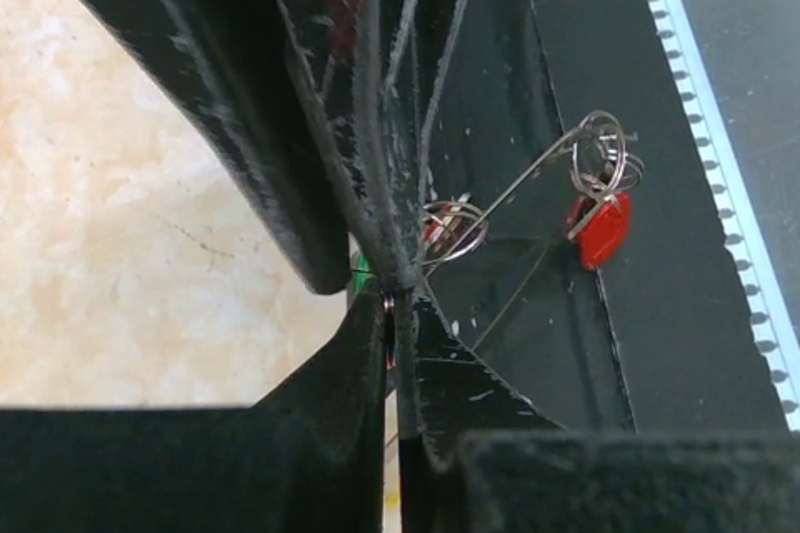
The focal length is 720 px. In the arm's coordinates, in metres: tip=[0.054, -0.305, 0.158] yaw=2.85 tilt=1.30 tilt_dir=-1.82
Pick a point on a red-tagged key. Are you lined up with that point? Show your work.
Red-tagged key: pixel (599, 229)
Spot straight below the gripper: (396, 292)
Error right in the picture ≈ 0.062 m
Error up in the picture ≈ 0.065 m
Picture right, in the arm's axes = (cos(yaw), sin(yaw)) = (cos(2.85), sin(2.85)) = (-0.958, 0.287)
Picture up, in the arm's axes = (-sin(yaw), cos(yaw)) = (-0.287, -0.958)
Move = error right × picture right + error up × picture up = 0.062 × (-0.958, 0.287) + 0.065 × (-0.287, -0.958) = (-0.078, -0.044) m
Target = tip + move = (0.054, -0.305) + (-0.078, -0.044) = (-0.024, -0.349) m
Distance to move = √((-0.078)² + (-0.044)²) = 0.090 m
Lined up (within 0.02 m)? 0.090 ≥ 0.02, so no
